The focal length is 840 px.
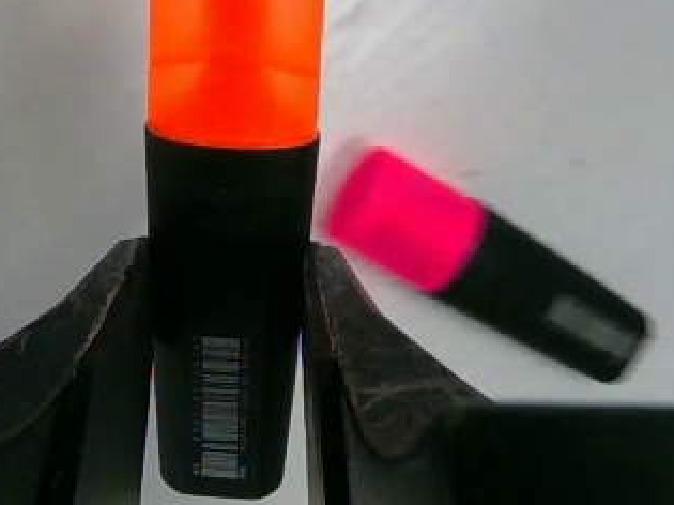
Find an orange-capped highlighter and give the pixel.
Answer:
(236, 58)

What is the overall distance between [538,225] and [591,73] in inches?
1.70

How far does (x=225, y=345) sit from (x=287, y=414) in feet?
0.073

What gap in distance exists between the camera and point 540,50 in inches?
8.64

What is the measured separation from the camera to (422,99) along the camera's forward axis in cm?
21.1

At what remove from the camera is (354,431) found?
0.239ft

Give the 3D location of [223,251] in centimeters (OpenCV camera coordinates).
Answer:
(-1.8, 0.0, 13.4)

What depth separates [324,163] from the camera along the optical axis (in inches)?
8.13

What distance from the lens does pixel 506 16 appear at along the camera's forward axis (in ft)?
0.697

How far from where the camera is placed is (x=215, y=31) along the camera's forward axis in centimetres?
11.8

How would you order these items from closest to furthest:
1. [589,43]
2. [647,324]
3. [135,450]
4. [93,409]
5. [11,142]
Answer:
1. [93,409]
2. [135,450]
3. [11,142]
4. [589,43]
5. [647,324]

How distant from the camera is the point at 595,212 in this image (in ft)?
0.795

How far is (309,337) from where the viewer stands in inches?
4.38

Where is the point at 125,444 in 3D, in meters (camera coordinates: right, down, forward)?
(-0.027, 0.025, 0.109)

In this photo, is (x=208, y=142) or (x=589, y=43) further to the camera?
(x=589, y=43)

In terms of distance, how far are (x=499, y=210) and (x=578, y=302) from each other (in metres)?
0.032

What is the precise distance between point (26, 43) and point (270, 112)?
3.03 inches

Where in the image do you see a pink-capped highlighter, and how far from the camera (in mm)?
(482, 259), 213 mm

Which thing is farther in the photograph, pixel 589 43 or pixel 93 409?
pixel 589 43
